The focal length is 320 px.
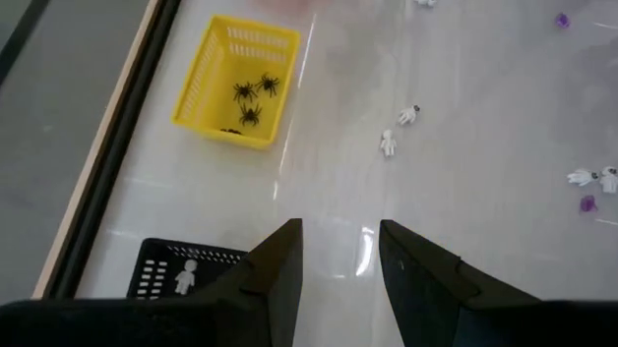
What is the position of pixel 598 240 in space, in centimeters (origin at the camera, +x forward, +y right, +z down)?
(38.1, 35.7, 8.2)

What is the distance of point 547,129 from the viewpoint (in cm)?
42.5

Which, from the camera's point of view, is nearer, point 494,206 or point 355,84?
point 494,206

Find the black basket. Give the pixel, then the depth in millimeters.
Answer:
(178, 268), 339 millimeters

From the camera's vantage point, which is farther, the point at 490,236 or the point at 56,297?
the point at 490,236

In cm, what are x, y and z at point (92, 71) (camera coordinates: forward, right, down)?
(136.2, -91.9, -43.5)

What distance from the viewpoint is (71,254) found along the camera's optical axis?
1.108 feet

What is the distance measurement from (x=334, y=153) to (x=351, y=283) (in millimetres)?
155

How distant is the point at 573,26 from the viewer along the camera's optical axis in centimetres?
48.4

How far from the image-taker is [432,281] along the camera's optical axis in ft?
0.223

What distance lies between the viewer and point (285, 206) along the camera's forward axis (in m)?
0.375

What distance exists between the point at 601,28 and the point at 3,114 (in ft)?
6.096

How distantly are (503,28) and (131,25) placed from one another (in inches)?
60.14

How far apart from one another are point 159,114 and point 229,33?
0.135 meters

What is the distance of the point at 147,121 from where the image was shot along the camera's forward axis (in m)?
0.400

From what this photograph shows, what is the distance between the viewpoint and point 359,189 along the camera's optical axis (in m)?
0.386

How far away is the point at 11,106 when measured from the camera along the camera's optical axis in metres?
1.299

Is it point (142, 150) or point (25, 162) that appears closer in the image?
point (142, 150)
